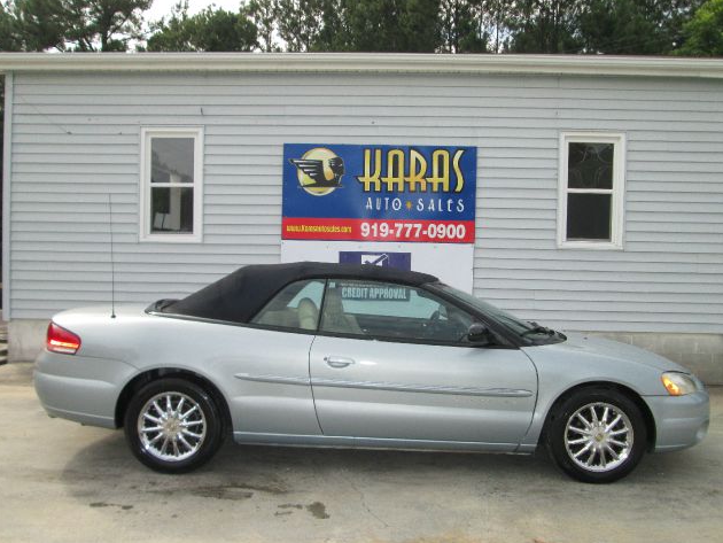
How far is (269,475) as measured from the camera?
4.50 m

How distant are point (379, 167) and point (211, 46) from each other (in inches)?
831

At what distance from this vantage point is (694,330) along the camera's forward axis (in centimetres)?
809

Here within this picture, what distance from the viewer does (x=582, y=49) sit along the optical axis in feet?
65.2

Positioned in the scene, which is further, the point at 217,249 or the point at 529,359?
the point at 217,249

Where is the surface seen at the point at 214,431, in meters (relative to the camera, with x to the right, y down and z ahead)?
(-0.98, 1.06, 4.36)

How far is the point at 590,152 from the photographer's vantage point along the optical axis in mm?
8246

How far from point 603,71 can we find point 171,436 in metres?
6.55

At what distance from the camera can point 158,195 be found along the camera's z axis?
8432mm

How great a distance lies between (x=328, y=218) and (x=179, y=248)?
1934 mm

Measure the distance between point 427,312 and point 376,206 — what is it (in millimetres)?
3816

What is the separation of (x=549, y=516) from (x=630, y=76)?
19.9ft

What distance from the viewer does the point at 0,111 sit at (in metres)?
24.4

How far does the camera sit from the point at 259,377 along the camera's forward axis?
4.33 m

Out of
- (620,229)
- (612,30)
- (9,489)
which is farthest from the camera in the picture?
(612,30)

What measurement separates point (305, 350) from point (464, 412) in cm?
111

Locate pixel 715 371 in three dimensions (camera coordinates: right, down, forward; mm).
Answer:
(4324, 1219, 8032)

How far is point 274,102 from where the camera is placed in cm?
824

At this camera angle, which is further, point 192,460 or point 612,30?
point 612,30

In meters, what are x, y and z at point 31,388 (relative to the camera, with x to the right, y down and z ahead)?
(-3.57, 1.27, 7.10)

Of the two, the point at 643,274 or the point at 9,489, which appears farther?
the point at 643,274

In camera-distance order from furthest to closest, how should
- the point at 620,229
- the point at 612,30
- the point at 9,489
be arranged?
the point at 612,30, the point at 620,229, the point at 9,489

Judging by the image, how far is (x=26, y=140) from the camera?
8.32 m
